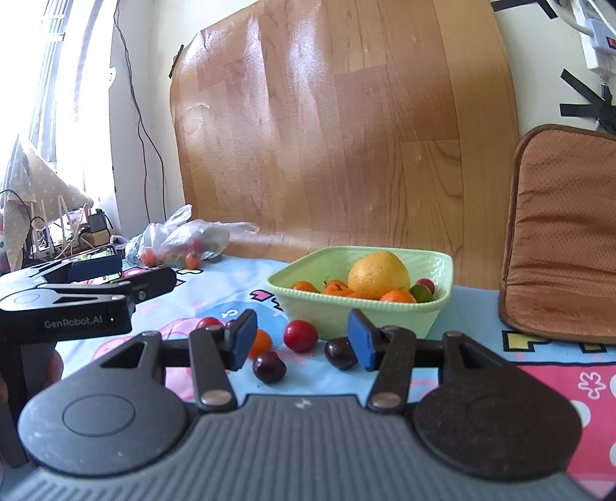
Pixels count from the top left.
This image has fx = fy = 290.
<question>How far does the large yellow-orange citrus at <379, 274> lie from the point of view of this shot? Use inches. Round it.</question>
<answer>10 inches</answer>
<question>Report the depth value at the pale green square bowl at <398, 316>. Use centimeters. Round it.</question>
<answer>20 centimeters</answer>
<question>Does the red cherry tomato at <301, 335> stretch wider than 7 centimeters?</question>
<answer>no</answer>
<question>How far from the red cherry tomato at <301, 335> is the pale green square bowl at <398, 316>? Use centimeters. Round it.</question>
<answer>8 centimeters</answer>
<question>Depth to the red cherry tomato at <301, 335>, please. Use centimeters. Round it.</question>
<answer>23 centimeters</answer>
